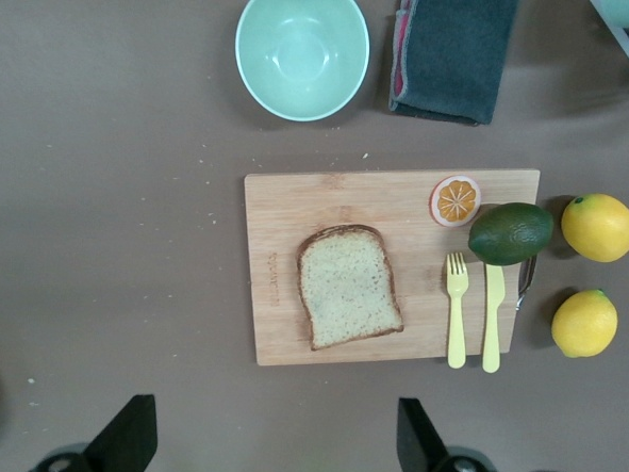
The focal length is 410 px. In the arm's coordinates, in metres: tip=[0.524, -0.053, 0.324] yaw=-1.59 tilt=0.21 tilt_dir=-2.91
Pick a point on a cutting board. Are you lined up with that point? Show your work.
Cutting board: pixel (290, 207)
Spot straight below the gripper: (281, 224)
Offset right in the picture ≈ 0.010 m
Offset up in the picture ≈ 0.018 m
Picture right, in the arm's axes = (cos(yaw), sin(yaw)) = (cos(-1.59), sin(-1.59)) = (-0.019, -1.000)
Picture up, in the arm's axes = (-sin(yaw), cos(yaw)) = (1.000, -0.019)
Move = offset right × picture right + offset up × picture up = 0.010 × (-0.019, -1.000) + 0.018 × (1.000, -0.019) = (0.018, -0.010) m
New position = tip + move = (0.524, -0.053) + (0.018, -0.010) = (0.542, -0.063) m
Distance to move = √(0.018² + (-0.010)²) = 0.021 m
Lined up (within 0.02 m)? 0.021 ≥ 0.02, so no
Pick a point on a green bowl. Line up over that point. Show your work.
Green bowl: pixel (301, 50)
Spot straight below the gripper: (281, 224)
Offset right in the picture ≈ 0.025 m
Offset up in the picture ≈ 0.176 m
Picture right, in the arm's axes = (cos(yaw), sin(yaw)) = (cos(-1.59), sin(-1.59)) = (-0.019, -1.000)
Picture up, in the arm's axes = (-sin(yaw), cos(yaw)) = (1.000, -0.019)
Move = offset right × picture right + offset up × picture up = 0.025 × (-0.019, -1.000) + 0.176 × (1.000, -0.019) = (0.176, -0.028) m
New position = tip + move = (0.524, -0.053) + (0.176, -0.028) = (0.700, -0.081) m
Distance to move = √(0.176² + (-0.028)²) = 0.178 m
Lined up to begin with (within 0.02 m)? 0.178 ≥ 0.02, so no
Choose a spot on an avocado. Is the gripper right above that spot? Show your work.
Avocado: pixel (512, 231)
Spot straight below the gripper: (281, 224)
Offset right in the picture ≈ 0.235 m
Offset up in the picture ≈ 0.002 m
Picture right, in the arm's axes = (cos(yaw), sin(yaw)) = (cos(-1.59), sin(-1.59)) = (-0.019, -1.000)
Picture up, in the arm's axes = (-sin(yaw), cos(yaw)) = (1.000, -0.019)
Move = offset right × picture right + offset up × picture up = 0.235 × (-0.019, -1.000) + 0.002 × (1.000, -0.019) = (-0.002, -0.235) m
New position = tip + move = (0.524, -0.053) + (-0.002, -0.235) = (0.522, -0.288) m
Distance to move = √((-0.002)² + (-0.235)²) = 0.235 m
Lined up (within 0.02 m)? 0.235 ≥ 0.02, so no
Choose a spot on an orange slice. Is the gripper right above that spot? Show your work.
Orange slice: pixel (456, 196)
Spot straight below the gripper: (281, 224)
Offset right in the picture ≈ 0.193 m
Offset up in the picture ≈ 0.029 m
Picture right, in the arm's axes = (cos(yaw), sin(yaw)) = (cos(-1.59), sin(-1.59)) = (-0.019, -1.000)
Picture up, in the arm's axes = (-sin(yaw), cos(yaw)) = (1.000, -0.019)
Move = offset right × picture right + offset up × picture up = 0.193 × (-0.019, -1.000) + 0.029 × (1.000, -0.019) = (0.025, -0.194) m
New position = tip + move = (0.524, -0.053) + (0.025, -0.194) = (0.549, -0.247) m
Distance to move = √(0.025² + (-0.194)²) = 0.196 m
Lined up (within 0.02 m)? 0.196 ≥ 0.02, so no
